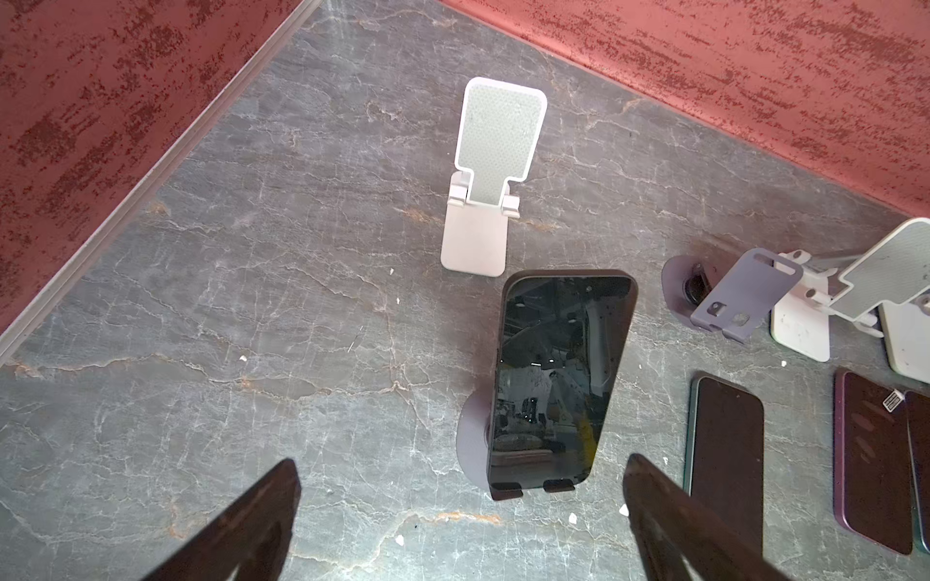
The distance separating the phone from the fingertips is 11 centimetres.
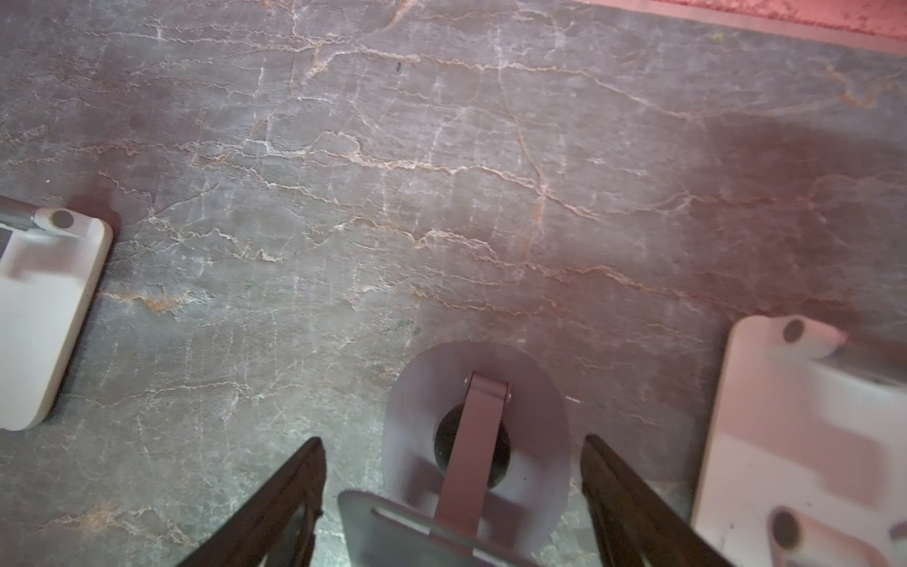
The distance separating the empty stand at <529, 393> from the fingertips is 6 centimetres.
